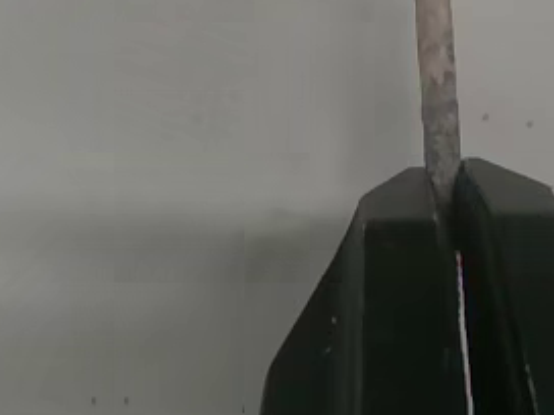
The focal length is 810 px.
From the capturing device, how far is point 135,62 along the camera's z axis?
129 mm

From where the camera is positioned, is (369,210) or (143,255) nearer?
(369,210)

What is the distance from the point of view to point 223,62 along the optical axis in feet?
0.42

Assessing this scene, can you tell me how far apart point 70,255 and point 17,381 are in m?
0.02

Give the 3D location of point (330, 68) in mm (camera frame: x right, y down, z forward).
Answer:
(9, -23, 129)

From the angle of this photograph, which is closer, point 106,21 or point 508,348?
point 508,348

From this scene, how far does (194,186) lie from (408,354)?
2.68 inches

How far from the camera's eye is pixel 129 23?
130 mm

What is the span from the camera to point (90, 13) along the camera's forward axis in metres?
0.13

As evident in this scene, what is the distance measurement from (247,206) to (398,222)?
5.1 cm

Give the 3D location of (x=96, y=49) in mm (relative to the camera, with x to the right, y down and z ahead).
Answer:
(-28, -25, 129)

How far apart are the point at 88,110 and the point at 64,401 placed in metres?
0.04

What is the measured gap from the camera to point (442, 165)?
0.09m

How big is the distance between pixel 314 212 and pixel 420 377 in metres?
0.06

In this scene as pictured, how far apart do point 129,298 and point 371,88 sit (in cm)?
4.9

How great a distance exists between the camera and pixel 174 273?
0.12 m

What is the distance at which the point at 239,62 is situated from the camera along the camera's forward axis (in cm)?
12.9

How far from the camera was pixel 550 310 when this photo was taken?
0.07m

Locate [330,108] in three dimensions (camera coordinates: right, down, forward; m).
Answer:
(0.009, -0.016, 0.128)

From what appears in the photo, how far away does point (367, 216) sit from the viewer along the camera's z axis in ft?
0.26

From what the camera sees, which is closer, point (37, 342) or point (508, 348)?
point (508, 348)
